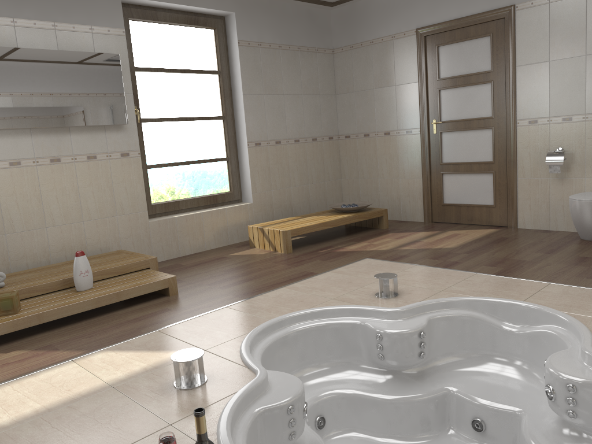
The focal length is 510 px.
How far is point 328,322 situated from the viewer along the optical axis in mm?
3086

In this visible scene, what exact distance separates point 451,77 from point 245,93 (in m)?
2.18

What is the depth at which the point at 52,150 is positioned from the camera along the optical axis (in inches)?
164

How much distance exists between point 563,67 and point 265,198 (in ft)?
10.5

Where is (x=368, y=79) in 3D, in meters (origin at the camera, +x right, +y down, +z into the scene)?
(0.87, -1.70, 6.12)

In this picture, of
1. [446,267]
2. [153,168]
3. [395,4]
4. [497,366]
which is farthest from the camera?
[395,4]

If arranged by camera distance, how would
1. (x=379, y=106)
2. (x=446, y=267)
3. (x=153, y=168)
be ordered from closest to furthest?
(x=446, y=267) < (x=153, y=168) < (x=379, y=106)

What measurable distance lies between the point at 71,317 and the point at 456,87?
425 cm

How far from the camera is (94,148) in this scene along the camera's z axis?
4.41m

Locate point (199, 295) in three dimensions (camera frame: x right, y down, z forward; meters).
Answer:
(-0.70, 0.53, 3.69)

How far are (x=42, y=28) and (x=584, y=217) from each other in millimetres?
4650

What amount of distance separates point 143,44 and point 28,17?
3.56 ft

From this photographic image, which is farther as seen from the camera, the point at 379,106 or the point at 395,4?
the point at 379,106

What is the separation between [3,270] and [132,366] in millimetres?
2071

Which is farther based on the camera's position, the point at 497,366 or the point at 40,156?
the point at 40,156

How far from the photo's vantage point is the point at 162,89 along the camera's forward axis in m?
5.03

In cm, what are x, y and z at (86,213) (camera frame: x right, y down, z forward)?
(-180, -7, 440)

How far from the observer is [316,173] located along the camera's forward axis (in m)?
6.35

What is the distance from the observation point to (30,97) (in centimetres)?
396

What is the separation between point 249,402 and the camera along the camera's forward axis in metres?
2.16

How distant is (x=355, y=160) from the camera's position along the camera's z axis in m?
6.47

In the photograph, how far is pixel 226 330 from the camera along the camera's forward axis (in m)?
2.94

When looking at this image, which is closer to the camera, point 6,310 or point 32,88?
point 6,310
